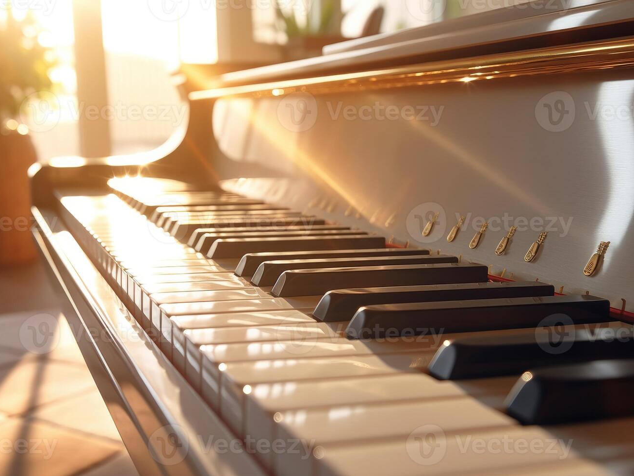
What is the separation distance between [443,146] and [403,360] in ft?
2.03

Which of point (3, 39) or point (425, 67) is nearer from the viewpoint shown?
point (425, 67)

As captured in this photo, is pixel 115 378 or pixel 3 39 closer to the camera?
pixel 115 378

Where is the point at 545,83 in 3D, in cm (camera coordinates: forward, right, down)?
(90, 32, -21)

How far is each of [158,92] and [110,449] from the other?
433 centimetres

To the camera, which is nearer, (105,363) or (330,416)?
(330,416)

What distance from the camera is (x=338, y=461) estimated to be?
0.40 metres

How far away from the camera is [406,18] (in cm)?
477

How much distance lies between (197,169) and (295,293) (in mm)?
1731

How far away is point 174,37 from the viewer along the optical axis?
5872mm

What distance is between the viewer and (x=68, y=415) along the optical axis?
2322 mm

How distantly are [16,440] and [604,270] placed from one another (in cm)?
198

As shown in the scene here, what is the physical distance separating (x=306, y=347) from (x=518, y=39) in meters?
0.50

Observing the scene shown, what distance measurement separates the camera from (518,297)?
0.78 metres

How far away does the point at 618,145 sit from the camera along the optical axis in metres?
0.77

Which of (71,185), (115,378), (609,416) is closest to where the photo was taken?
(609,416)

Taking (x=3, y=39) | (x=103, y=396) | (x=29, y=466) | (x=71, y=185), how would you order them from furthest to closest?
(x=3, y=39)
(x=71, y=185)
(x=29, y=466)
(x=103, y=396)

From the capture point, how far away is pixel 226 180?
228 cm

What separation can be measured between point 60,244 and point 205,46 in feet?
16.3

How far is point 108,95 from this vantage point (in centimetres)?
566

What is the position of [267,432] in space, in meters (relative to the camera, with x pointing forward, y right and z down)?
(0.48, -0.04, 0.14)

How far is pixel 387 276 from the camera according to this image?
885 mm

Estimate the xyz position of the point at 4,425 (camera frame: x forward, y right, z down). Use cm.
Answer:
(222, -105, 63)
